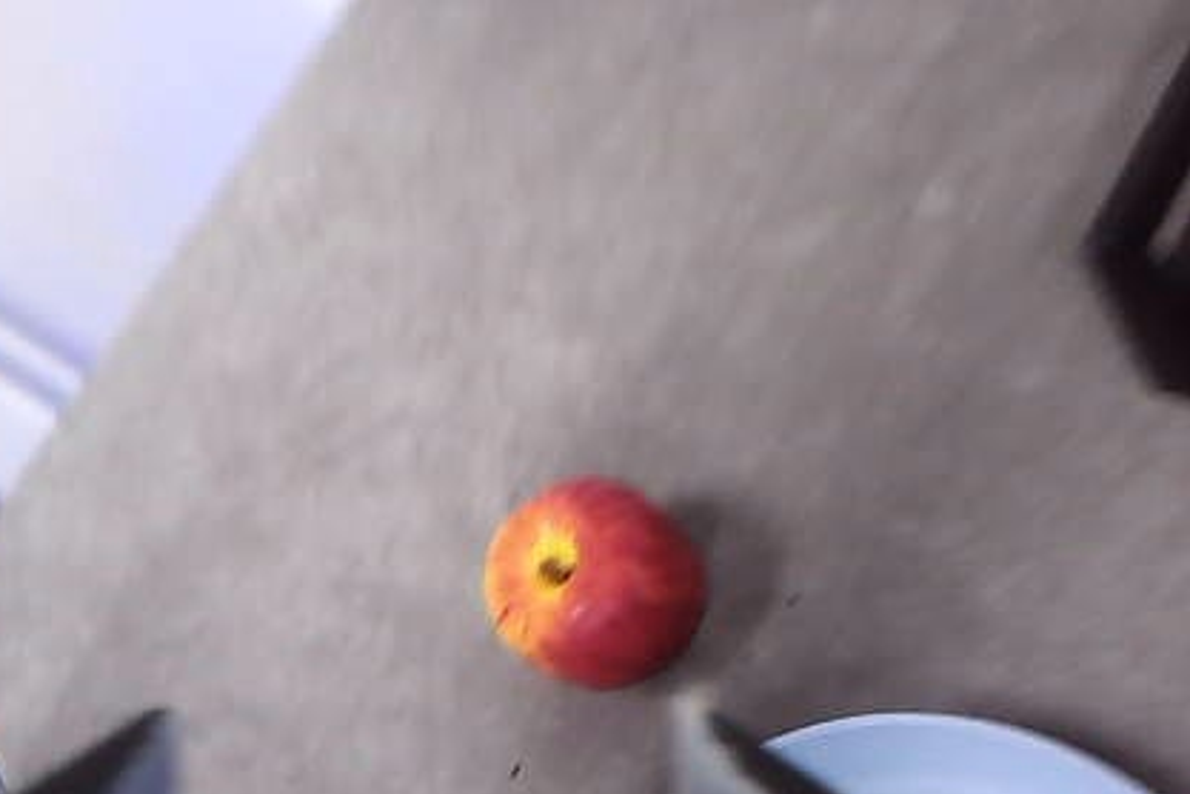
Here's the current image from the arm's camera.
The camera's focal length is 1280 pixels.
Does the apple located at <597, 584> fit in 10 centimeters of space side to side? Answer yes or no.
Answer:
yes
